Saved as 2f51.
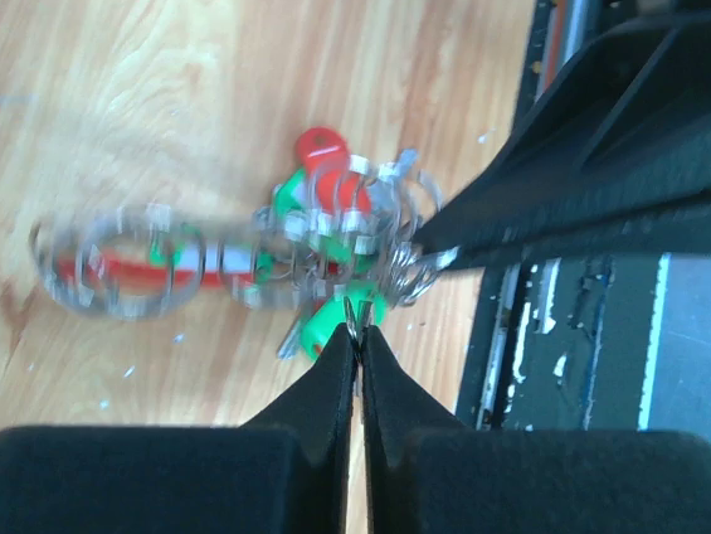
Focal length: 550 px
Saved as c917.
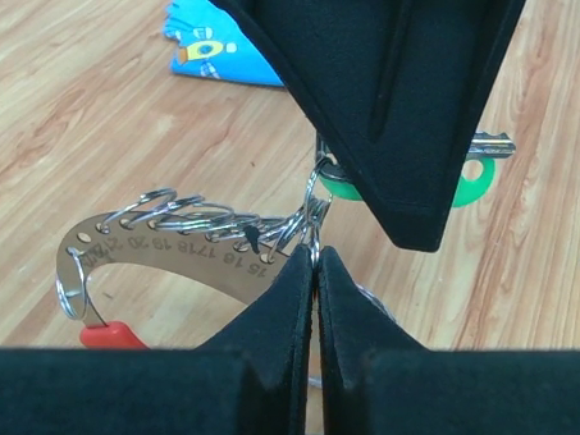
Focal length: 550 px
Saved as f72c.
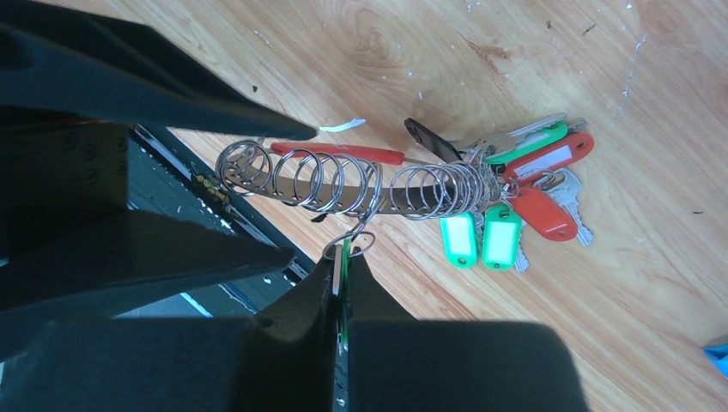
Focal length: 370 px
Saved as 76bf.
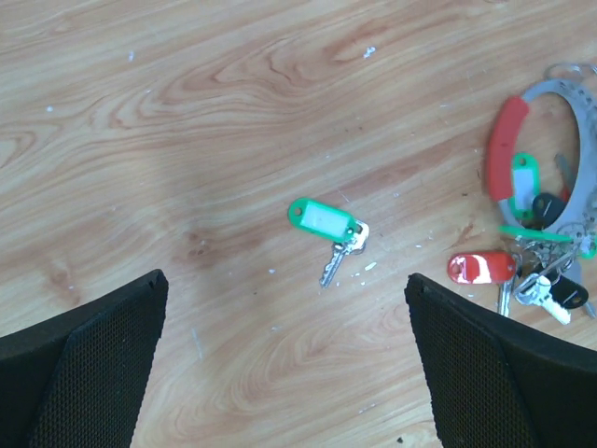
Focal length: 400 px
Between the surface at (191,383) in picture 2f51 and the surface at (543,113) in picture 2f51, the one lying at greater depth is the surface at (191,383) in picture 2f51.
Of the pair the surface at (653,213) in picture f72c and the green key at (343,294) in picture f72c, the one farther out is the surface at (653,213) in picture f72c.
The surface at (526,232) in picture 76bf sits 294 mm from the camera.
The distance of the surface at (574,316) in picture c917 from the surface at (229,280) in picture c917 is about 177 mm.
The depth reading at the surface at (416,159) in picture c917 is 137 mm.
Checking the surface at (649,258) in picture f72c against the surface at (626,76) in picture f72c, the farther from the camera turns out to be the surface at (649,258) in picture f72c.
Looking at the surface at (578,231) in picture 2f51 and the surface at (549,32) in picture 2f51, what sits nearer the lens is the surface at (578,231) in picture 2f51.
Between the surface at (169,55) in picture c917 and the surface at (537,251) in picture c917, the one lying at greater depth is the surface at (169,55) in picture c917.
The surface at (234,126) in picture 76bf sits 279 mm from the camera.
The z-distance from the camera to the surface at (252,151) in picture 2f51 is 231 mm.
